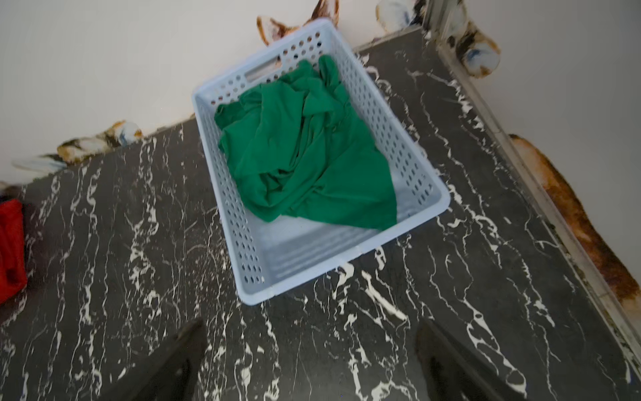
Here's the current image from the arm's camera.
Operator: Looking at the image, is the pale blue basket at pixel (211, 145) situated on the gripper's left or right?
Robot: Left.
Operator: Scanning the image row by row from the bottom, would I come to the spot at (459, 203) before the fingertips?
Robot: No.
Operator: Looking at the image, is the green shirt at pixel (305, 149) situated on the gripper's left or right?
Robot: Left.
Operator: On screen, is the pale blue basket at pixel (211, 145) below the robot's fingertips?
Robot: No.
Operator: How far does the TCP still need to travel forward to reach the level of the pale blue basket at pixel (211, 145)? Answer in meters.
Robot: About 0.288 m.
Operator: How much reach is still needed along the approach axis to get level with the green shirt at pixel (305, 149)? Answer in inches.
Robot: About 11.9 in.
